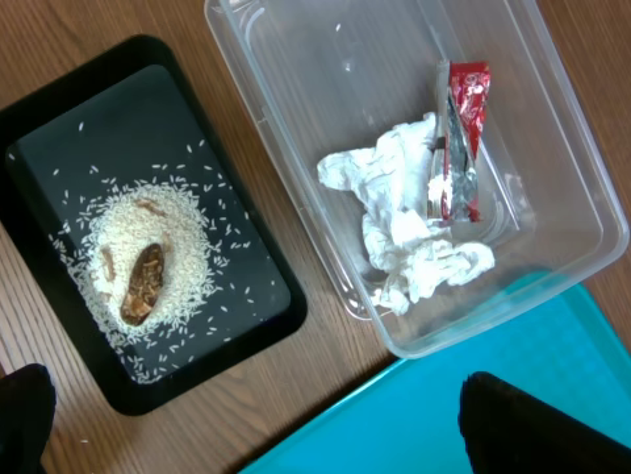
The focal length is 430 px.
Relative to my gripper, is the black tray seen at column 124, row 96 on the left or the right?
Left, no doubt.
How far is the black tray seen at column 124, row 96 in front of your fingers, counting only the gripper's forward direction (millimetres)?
The black tray seen at column 124, row 96: 313 millimetres.
